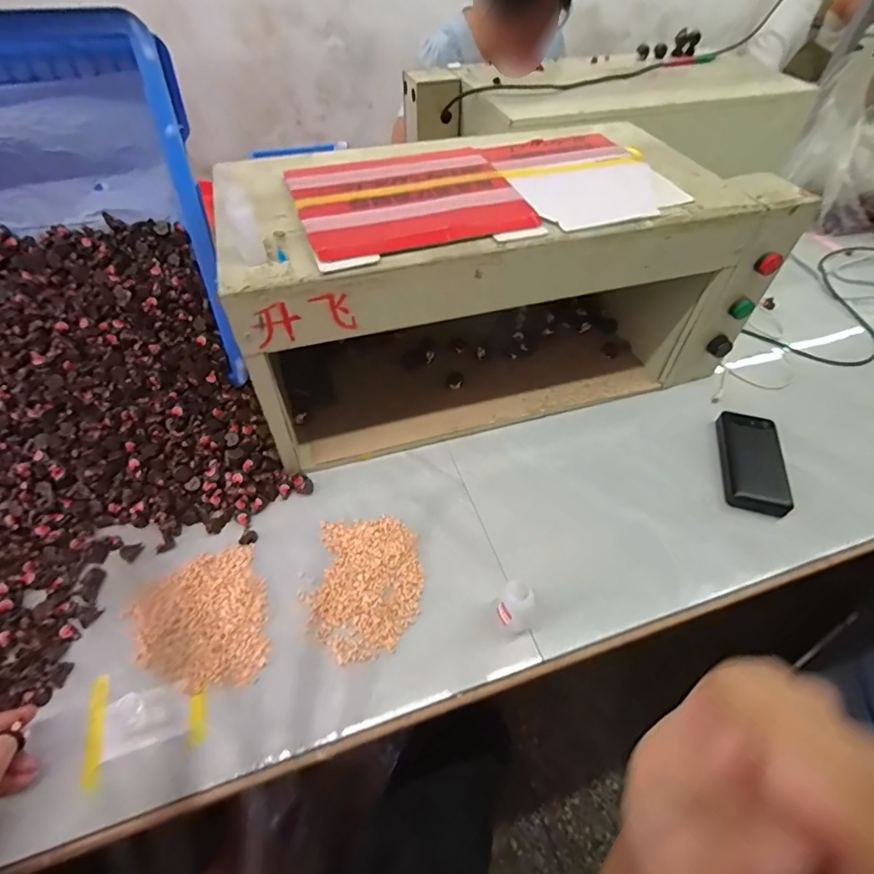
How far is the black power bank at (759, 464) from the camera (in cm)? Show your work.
Edge pixels: (749, 415), (762, 514)
True size ~ 13.5 cm
Apparent size = sqrt((762 - 749)**2 + (514 - 415)**2) = 100 px
Focal length ~ 480 px
Distance from the camera = focal length * true size / apparent size = 480 * 13.5 / 100 = 64.8 cm
